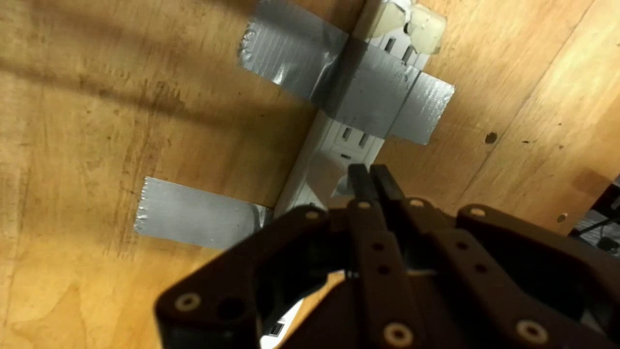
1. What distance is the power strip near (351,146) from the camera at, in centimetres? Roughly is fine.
23 cm
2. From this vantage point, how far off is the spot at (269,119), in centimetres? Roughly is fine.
24 cm
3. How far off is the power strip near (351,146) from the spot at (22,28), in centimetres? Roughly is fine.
19 cm
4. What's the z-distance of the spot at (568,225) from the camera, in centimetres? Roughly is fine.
35 cm
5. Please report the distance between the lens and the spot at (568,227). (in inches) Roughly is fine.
14 in
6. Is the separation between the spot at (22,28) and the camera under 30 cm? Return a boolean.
True
